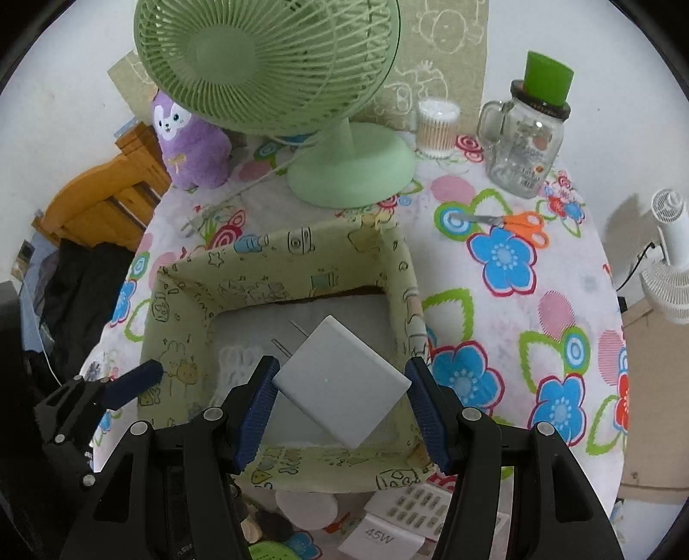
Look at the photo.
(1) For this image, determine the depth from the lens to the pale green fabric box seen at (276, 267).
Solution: The pale green fabric box seen at (276, 267) lies at roughly 7.5 inches from the camera.
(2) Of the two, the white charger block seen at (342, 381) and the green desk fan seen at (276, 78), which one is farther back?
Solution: Of the pair the white charger block seen at (342, 381) and the green desk fan seen at (276, 78), the one farther out is the green desk fan.
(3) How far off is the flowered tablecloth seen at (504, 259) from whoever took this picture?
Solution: The image puts the flowered tablecloth seen at (504, 259) at a depth of 9.6 inches.
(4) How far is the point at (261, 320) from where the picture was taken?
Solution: From the look of it, the point at (261, 320) is 9.8 inches from the camera.
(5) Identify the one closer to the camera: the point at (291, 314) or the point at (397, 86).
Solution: Looking at the point at (291, 314) and the point at (397, 86), what sits nearer the lens is the point at (291, 314).
